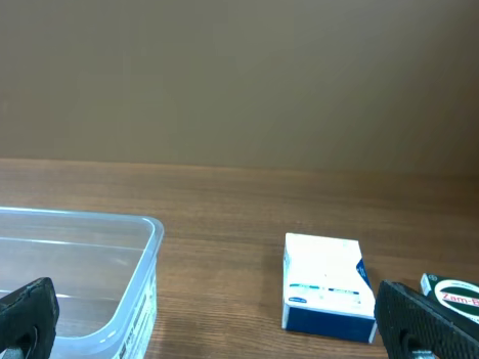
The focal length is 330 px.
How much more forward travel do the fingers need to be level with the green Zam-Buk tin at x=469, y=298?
about 162 millimetres
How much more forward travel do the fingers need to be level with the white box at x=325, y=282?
about 164 millimetres
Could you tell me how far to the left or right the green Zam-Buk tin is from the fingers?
right: 227 millimetres
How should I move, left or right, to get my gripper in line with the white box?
right
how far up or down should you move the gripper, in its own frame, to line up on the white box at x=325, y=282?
down: 146 millimetres
